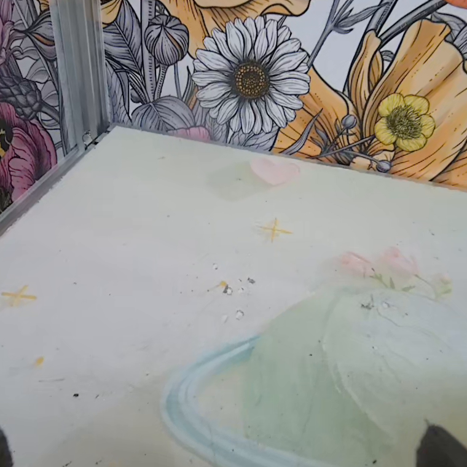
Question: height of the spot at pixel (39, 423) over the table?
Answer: 0.0 centimetres

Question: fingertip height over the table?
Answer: 11.1 centimetres

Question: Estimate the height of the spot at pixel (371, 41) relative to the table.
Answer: 11.1 centimetres

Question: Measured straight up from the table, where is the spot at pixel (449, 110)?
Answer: 6.0 centimetres

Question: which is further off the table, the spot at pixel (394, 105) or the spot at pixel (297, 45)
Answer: the spot at pixel (297, 45)

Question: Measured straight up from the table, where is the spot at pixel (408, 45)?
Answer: 11.1 centimetres

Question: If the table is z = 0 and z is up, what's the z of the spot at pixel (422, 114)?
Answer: 5.2 centimetres

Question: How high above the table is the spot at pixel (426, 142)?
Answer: 2.5 centimetres

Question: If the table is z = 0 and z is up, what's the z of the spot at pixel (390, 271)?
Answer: 0.0 centimetres

